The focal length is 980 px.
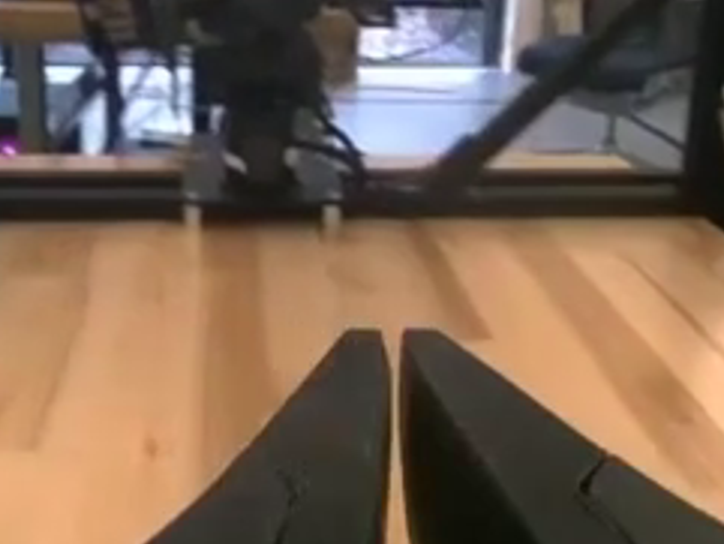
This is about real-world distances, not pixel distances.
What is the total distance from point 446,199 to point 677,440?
0.343 meters

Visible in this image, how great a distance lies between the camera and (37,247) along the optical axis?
703mm

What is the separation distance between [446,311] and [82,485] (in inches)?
10.69

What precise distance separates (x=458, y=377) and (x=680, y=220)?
0.758 meters

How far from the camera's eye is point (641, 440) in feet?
1.613

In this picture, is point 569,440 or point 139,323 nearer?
point 569,440

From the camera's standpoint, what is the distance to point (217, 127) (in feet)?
2.626

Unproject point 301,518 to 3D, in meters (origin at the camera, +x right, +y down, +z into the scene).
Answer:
(-0.004, 0.016, 0.065)

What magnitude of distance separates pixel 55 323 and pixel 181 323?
76mm

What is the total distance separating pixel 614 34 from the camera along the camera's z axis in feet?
2.486

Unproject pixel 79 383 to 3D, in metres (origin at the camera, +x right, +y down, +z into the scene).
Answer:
(-0.152, 0.059, 0.521)

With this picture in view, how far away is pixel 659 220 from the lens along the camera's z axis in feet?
2.643

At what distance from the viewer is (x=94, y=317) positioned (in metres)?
0.597

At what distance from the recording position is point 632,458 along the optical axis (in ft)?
1.566

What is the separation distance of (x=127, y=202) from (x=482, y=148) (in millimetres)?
286

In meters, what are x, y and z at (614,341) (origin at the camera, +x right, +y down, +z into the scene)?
(0.150, 0.040, 0.595)

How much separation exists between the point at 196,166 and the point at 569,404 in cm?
39.0

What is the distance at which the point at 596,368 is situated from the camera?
0.561 metres

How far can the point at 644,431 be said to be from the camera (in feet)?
1.643
